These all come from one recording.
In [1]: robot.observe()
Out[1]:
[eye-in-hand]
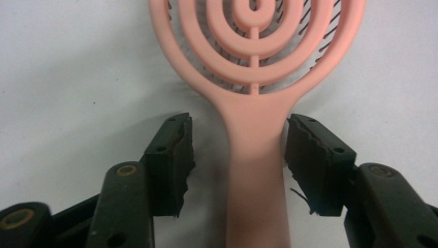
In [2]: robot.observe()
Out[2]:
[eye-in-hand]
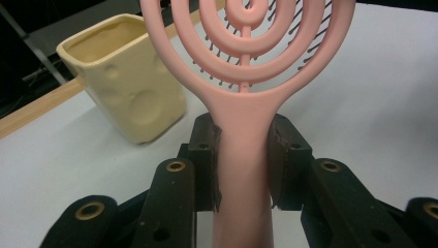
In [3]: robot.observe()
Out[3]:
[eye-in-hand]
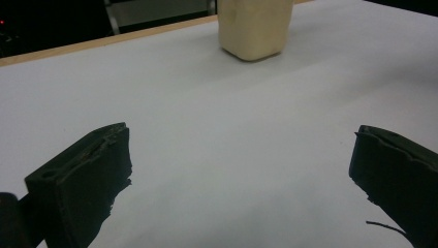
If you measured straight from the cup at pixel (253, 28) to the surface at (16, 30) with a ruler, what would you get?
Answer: 1685 mm
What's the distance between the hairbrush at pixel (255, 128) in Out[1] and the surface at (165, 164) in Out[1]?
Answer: 36 mm
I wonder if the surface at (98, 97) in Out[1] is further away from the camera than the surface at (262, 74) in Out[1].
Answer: yep
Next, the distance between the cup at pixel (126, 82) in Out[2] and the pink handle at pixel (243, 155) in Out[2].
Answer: 158 mm
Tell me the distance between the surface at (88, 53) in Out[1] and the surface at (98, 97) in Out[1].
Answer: 23 mm
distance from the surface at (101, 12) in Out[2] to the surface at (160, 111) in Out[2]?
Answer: 1602 mm
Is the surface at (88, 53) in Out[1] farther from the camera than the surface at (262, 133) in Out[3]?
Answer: nope
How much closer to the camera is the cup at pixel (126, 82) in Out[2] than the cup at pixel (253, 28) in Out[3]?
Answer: 83 mm
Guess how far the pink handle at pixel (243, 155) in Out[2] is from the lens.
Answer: 78 mm
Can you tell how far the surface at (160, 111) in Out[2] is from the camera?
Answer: 243 mm
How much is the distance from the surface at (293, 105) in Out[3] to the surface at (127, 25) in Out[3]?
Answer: 1635 mm
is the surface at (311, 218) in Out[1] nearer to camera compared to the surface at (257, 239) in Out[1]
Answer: nope
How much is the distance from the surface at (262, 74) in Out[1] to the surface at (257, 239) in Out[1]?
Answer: 59 mm
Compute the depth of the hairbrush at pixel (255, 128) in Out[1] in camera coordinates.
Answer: 84 mm
